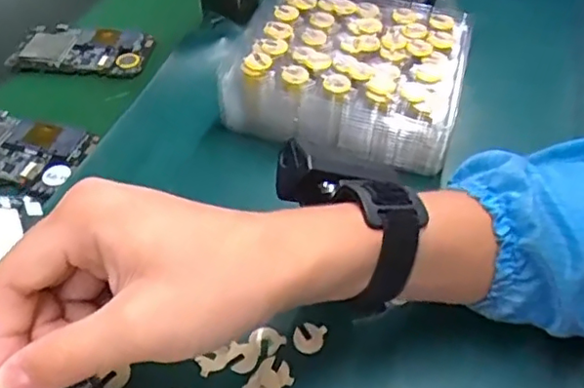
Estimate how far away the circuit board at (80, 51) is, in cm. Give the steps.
Edges: (19, 45), (149, 56)
True size ≈ 12.1 cm
Size in pixels = sqrt((149 - 19)^2 + (56 - 45)^2) = 130 px
Focal length ≈ 600 px
Distance = focal length * true size / size in pixels = 600 * 12.1 / 130 = 55.8 cm
